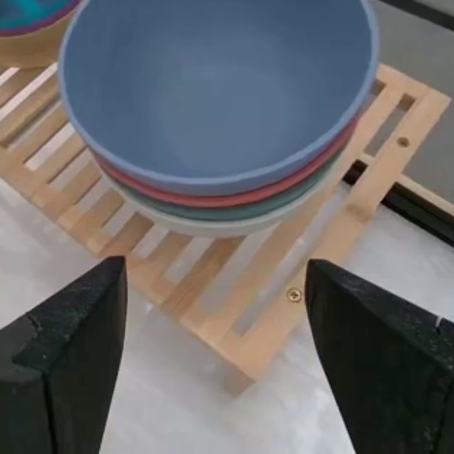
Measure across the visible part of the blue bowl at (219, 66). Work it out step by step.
True span: about 14.5 cm
Opposite edges: (59, 66), (375, 66)
Apparent span = 375 - 59 = 316 px
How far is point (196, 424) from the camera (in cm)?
42.1
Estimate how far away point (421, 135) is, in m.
0.337
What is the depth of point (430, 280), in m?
0.462
